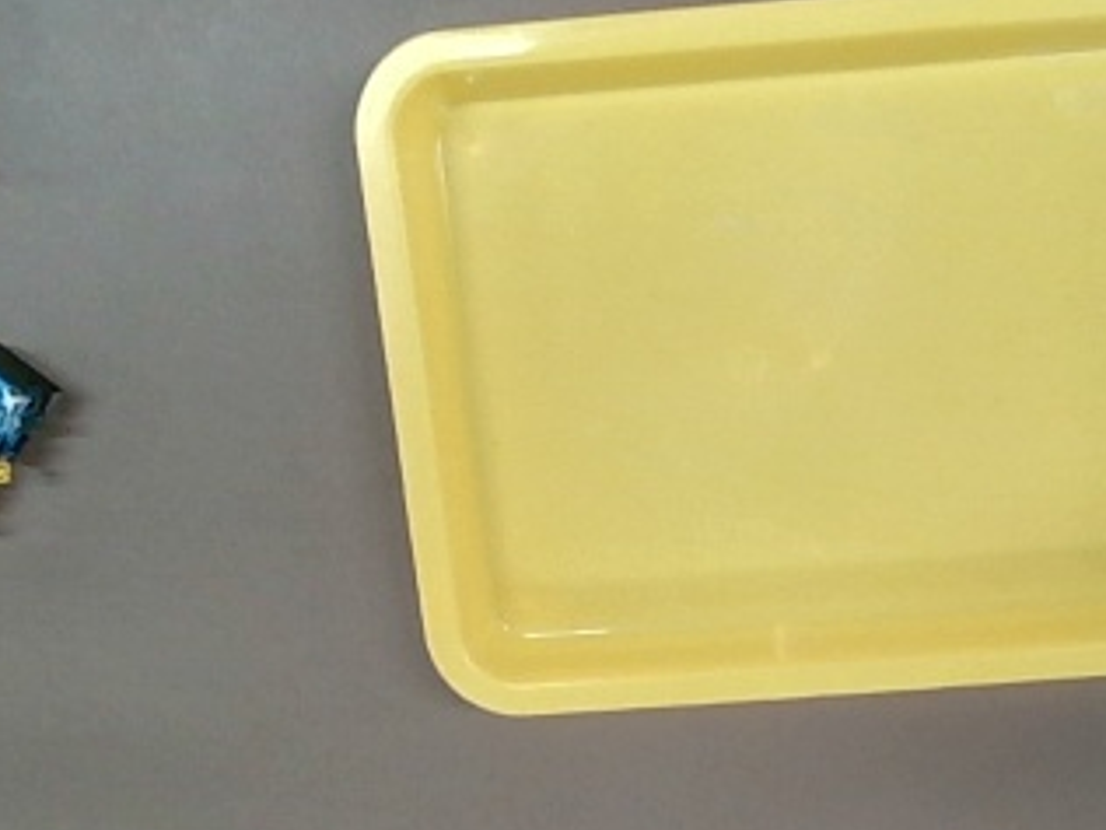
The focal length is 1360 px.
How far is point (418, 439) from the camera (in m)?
0.528
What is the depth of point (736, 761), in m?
0.584
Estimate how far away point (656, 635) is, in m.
0.570
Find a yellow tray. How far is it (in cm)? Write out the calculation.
Location: (827, 330)
Edges: (803, 1), (857, 692)
Size in pixels = sqrt((857 - 803)^2 + (692 - 1)^2) = 693 px
Physical size ≈ 26.4 cm
Depth = focal length * physical size / size in pixels = 1360 * 26.4 / 693 = 51.8 cm
